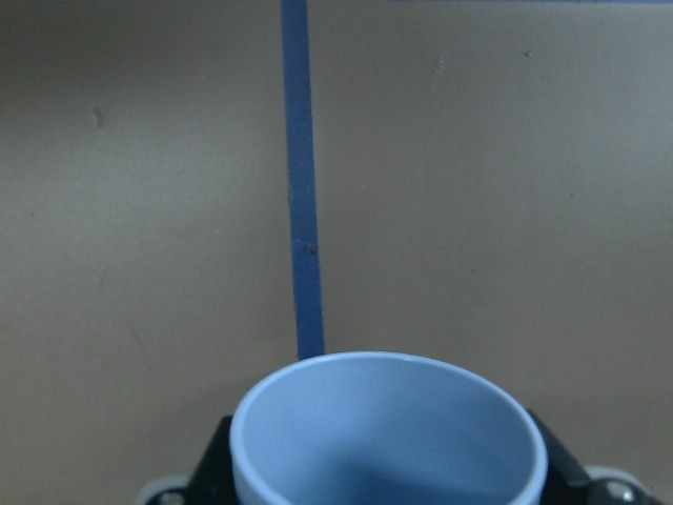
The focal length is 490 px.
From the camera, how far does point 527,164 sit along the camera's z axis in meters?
0.19

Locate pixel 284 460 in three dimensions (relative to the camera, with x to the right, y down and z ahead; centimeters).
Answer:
(-1.6, 6.1, 14.5)

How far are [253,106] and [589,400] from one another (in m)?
0.17

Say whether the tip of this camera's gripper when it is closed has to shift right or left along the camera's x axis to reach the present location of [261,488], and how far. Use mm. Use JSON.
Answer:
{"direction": "left", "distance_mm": 32}

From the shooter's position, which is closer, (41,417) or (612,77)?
(41,417)

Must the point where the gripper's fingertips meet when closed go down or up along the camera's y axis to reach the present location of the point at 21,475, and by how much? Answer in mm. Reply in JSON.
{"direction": "down", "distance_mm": 20}

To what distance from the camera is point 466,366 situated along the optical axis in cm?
18.7

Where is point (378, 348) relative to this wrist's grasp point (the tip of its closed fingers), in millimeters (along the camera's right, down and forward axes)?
(3, -22, 24)

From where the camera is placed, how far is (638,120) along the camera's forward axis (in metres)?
0.20

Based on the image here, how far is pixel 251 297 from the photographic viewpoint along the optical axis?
0.593ft

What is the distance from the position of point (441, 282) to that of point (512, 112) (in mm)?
74

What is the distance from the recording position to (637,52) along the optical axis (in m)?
0.20

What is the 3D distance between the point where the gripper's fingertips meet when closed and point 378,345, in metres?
0.03

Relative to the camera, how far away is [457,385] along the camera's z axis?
155mm

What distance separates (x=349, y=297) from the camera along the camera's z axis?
0.18 meters

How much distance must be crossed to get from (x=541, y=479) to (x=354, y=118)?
0.13 metres

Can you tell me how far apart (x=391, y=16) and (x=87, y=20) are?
114 millimetres

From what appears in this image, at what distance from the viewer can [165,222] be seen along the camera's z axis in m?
0.18

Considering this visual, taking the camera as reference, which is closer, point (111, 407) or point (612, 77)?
point (111, 407)

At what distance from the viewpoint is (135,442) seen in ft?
0.57

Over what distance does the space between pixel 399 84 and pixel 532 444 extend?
13.4 cm

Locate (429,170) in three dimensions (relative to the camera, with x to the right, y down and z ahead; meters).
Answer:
(0.035, -0.032, 0.189)

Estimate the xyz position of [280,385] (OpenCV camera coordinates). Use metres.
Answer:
(-0.018, 0.041, 0.152)

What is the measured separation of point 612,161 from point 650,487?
0.13m
